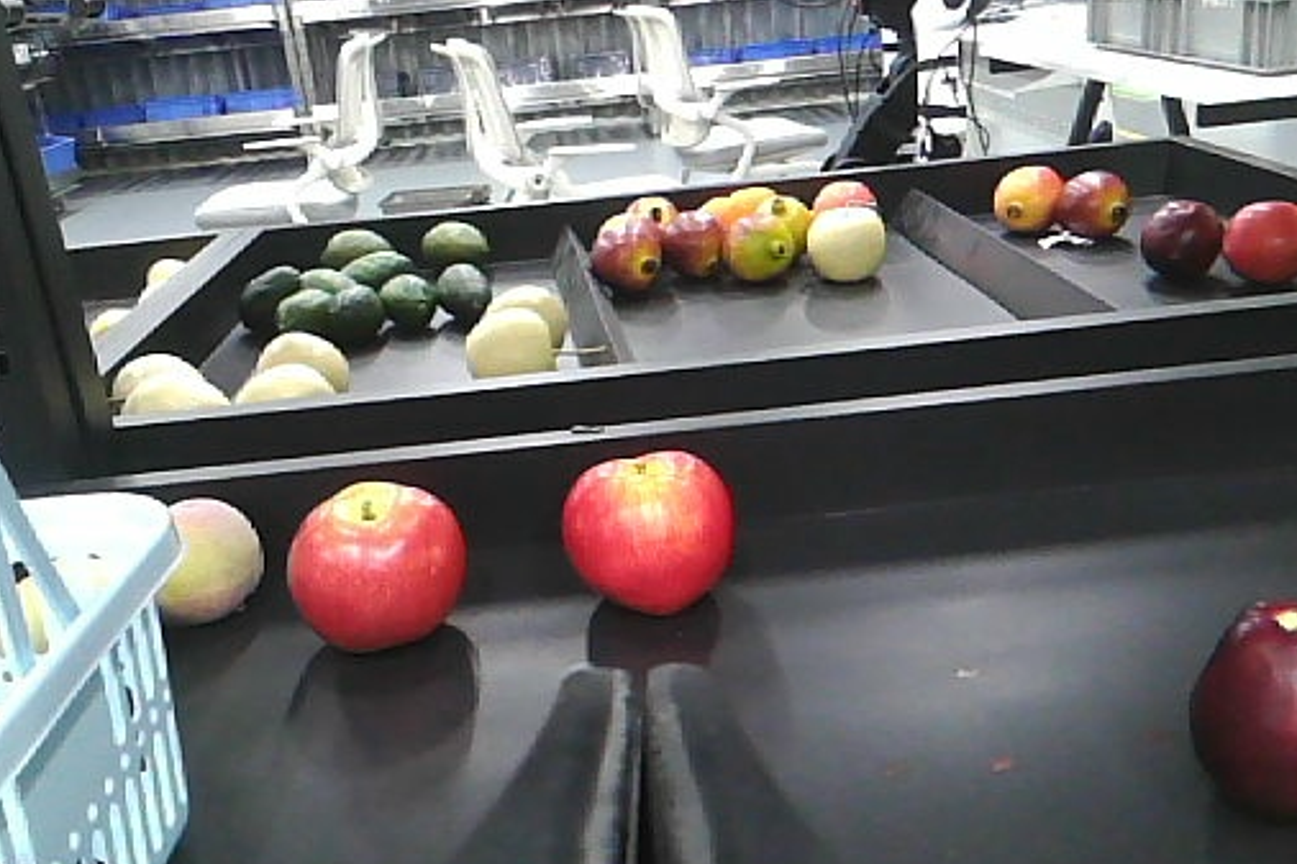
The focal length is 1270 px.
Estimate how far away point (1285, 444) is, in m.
0.840
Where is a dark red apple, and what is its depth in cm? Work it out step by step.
Position in the image: (1293, 708)
Edges: (1294, 603), (1294, 819)
Span in the image = 819 - 603 = 216 px
True span ≈ 8.4 cm
Depth = focal length · true span / span in the image = 1270 · 8.4 / 216 = 49.4 cm
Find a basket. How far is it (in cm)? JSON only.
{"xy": [1, 778], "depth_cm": 38.5}
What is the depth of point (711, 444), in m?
0.818
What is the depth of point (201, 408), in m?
0.937
